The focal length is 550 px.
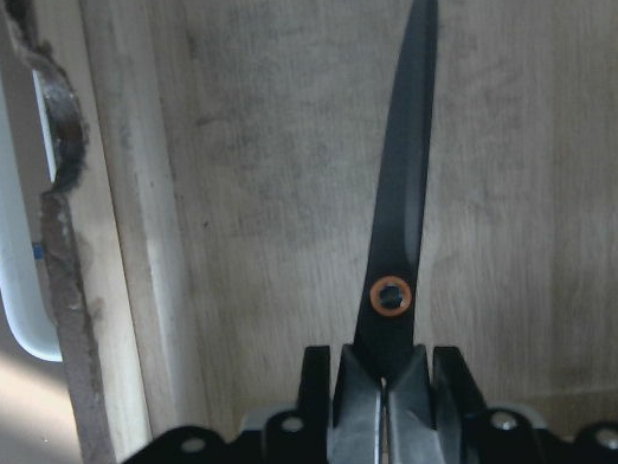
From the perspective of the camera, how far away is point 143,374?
204 millimetres

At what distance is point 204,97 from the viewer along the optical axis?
0.742ft

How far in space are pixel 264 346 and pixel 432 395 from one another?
0.110 meters

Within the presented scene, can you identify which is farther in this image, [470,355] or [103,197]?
[470,355]

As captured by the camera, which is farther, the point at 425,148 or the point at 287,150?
the point at 287,150

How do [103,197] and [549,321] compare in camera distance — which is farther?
[549,321]

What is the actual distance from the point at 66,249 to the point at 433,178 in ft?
0.448

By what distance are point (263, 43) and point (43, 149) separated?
6.99 inches

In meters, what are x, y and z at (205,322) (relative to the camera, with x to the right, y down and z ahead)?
(-0.044, 0.039, 0.238)

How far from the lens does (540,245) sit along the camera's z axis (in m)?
0.223

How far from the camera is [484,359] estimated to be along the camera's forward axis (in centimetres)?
23.3

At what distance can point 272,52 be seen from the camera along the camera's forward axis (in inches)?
8.70

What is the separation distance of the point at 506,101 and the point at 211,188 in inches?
4.88

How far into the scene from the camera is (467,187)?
0.729ft

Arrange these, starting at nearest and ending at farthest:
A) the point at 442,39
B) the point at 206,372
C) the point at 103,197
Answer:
the point at 103,197, the point at 442,39, the point at 206,372

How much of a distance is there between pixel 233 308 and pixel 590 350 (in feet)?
0.502

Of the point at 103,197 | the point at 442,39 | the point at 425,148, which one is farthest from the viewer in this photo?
the point at 442,39

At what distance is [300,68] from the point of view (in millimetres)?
221

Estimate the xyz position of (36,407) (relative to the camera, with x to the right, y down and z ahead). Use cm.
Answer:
(-17.0, 11.0, 35.5)

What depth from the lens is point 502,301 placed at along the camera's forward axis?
0.229 m

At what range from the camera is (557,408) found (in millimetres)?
234

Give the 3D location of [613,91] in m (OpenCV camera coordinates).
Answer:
(0.120, -0.056, 0.212)

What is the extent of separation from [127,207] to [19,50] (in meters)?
0.059
